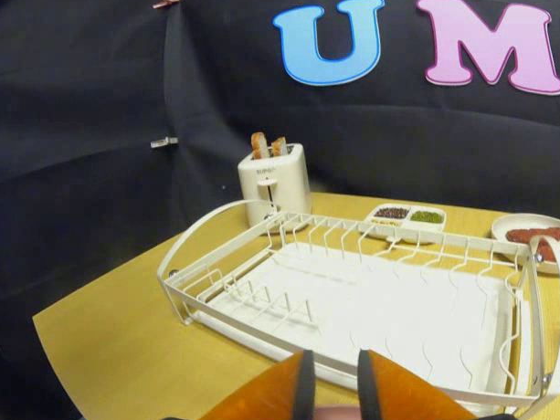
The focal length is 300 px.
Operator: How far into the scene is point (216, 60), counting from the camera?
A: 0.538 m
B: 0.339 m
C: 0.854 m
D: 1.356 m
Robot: C
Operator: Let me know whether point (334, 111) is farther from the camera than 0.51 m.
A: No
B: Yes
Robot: B
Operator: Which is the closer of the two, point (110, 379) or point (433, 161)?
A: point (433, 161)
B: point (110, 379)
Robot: B
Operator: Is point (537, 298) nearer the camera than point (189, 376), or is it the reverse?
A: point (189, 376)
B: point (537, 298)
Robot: B
